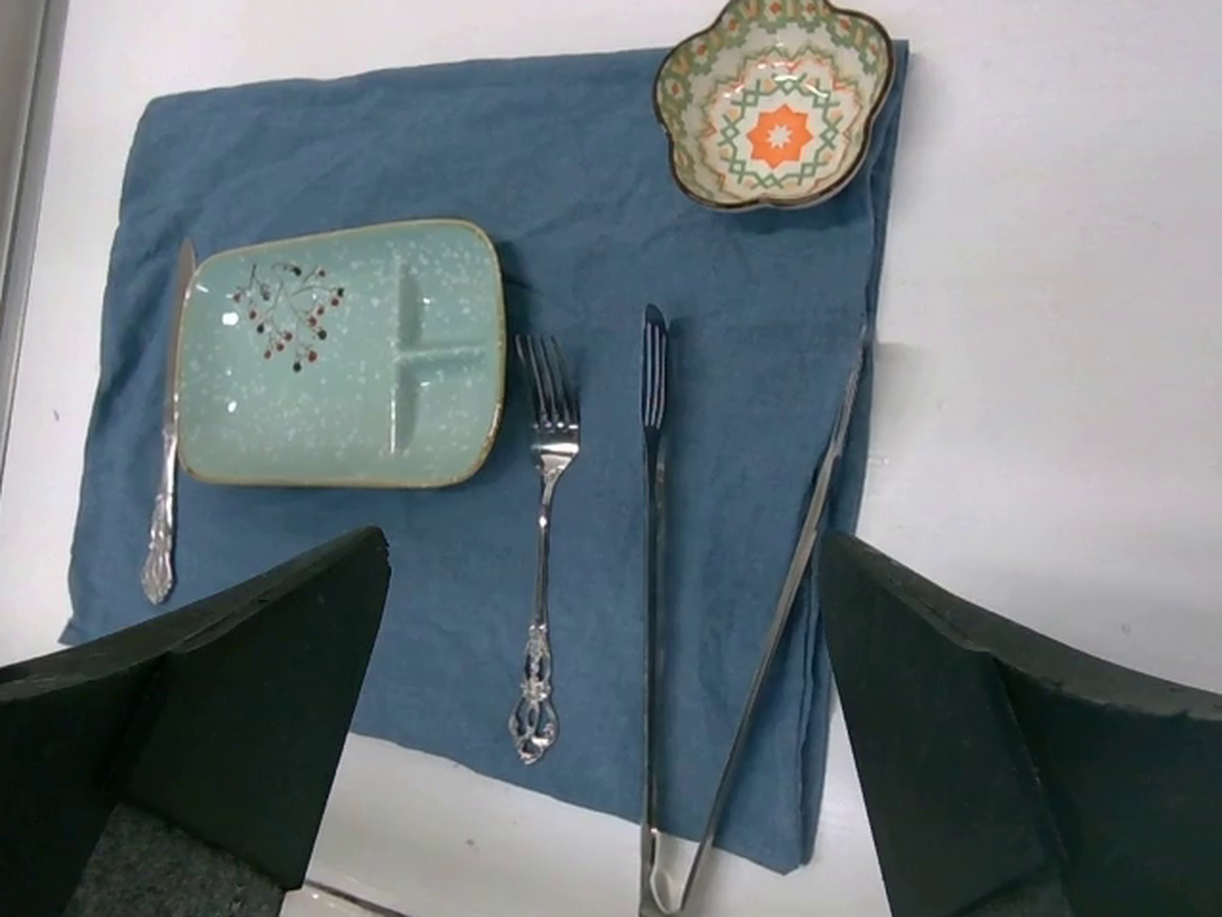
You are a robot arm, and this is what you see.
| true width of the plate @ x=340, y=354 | 13.7 centimetres |
